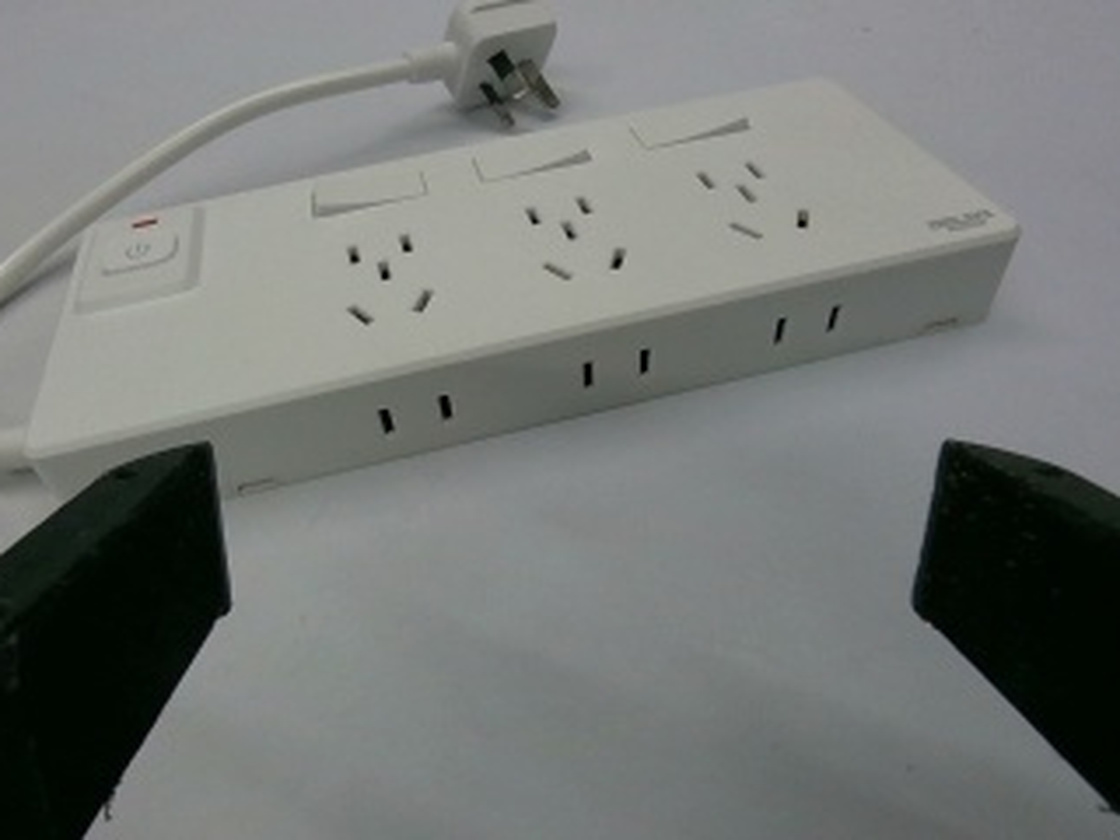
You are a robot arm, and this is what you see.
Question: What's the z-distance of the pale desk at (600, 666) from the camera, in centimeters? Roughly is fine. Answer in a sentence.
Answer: The distance between the lens and the pale desk at (600, 666) is 13 centimeters.

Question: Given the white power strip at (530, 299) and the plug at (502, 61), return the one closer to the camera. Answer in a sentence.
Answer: The nearer to the camera, of the white power strip at (530, 299) and the plug at (502, 61), is the white power strip.

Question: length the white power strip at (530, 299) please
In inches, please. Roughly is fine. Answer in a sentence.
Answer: The estimate for the length of the white power strip at (530, 299) is 8 inches.

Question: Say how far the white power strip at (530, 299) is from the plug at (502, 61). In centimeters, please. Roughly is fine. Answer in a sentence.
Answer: The direct distance between the white power strip at (530, 299) and the plug at (502, 61) works out to 13 centimeters.

